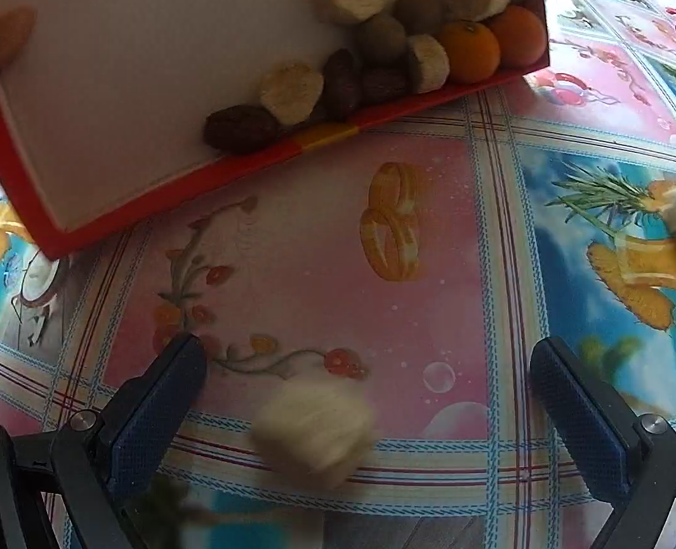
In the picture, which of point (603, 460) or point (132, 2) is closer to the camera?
point (603, 460)

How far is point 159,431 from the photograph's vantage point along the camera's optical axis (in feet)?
0.279

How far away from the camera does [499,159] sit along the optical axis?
15.2cm

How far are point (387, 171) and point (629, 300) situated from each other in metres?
0.109

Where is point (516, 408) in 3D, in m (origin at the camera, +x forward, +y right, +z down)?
(0.104, 0.052, 0.041)

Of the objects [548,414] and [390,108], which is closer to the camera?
[548,414]

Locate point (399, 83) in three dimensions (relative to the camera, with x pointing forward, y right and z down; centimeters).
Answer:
(14.7, 2.5, -7.9)

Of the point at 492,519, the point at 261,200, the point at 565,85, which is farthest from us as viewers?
the point at 565,85

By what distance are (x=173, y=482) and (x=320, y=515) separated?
45mm

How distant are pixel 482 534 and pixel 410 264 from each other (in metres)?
0.090

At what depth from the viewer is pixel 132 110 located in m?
0.118

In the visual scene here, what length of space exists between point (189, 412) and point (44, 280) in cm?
9.5

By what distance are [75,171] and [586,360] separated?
0.192 m

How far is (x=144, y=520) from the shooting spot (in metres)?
0.092

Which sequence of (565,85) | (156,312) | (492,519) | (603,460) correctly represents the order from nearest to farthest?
1. (603,460)
2. (492,519)
3. (156,312)
4. (565,85)

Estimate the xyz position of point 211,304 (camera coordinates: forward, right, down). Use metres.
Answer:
(0.128, -0.043, 0.011)

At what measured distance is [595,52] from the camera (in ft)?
0.665

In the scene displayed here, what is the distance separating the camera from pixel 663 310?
0.112 m

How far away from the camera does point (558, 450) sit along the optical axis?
9.5 centimetres

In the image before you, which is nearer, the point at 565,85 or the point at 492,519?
the point at 492,519

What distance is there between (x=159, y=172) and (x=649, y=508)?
0.173m

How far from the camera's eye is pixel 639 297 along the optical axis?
0.382ft

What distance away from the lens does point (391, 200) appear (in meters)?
0.144
